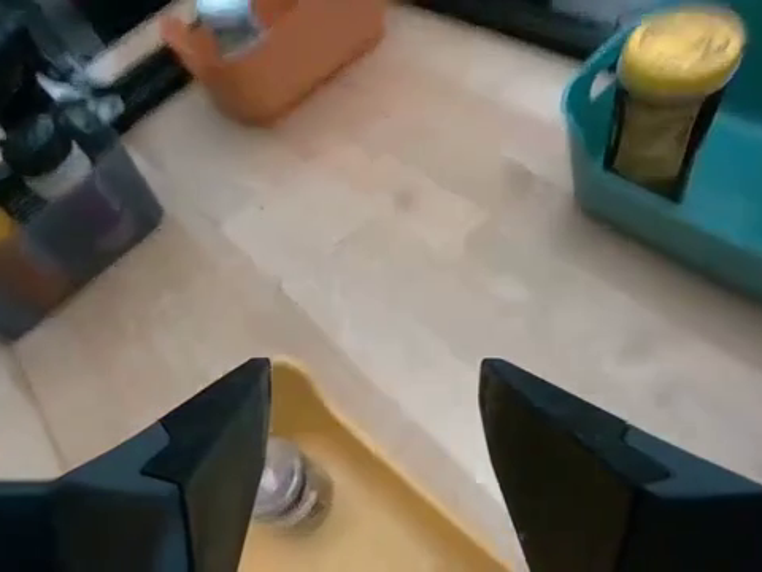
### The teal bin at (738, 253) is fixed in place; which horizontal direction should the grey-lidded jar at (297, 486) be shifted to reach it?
Right.

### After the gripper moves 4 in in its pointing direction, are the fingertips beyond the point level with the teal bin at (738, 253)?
No.

